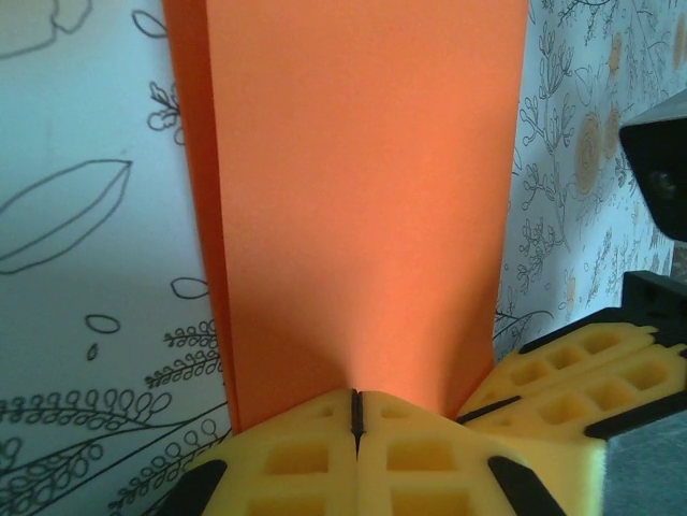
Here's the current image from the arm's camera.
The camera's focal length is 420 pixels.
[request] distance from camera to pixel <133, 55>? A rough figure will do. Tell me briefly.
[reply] Its depth is about 5 centimeters.
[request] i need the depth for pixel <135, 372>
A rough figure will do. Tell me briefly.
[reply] About 6 centimeters from the camera.
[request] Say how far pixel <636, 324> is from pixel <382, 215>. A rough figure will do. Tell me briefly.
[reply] The distance is about 9 centimeters.
